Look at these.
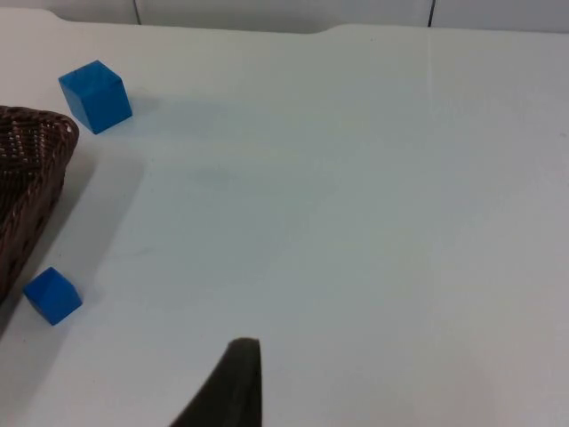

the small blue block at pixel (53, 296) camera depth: 43.0 centimeters
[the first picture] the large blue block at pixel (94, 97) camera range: 57.3 centimeters
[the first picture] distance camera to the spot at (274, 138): 59.3 centimeters
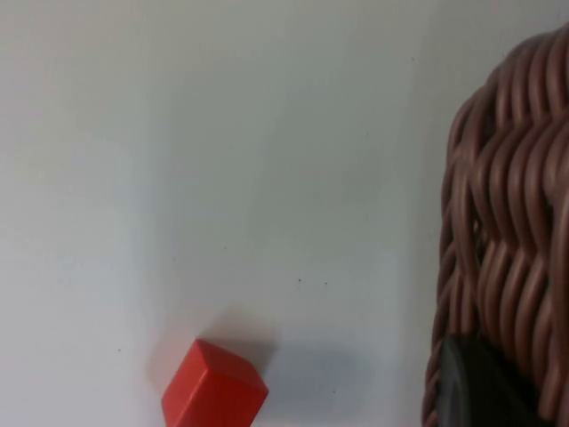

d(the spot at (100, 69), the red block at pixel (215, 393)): 12.3 centimeters
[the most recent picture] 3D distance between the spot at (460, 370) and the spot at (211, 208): 12.4 centimeters
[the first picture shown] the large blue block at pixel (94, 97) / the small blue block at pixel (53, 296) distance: 23.9 centimeters
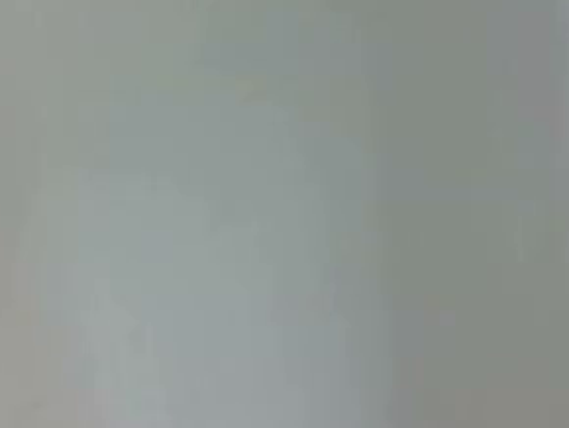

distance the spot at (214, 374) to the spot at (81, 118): 5.9 centimeters
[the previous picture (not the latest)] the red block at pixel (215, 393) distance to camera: 20.0 centimeters
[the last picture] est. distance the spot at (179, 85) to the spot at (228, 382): 6.2 centimeters
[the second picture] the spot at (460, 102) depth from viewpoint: 24.8 centimeters
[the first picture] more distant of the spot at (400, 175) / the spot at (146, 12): The spot at (146, 12)
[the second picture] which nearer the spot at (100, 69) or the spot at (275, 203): The spot at (100, 69)
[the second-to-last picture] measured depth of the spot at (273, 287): 23.4 centimeters
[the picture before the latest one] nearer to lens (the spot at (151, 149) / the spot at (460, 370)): The spot at (460, 370)
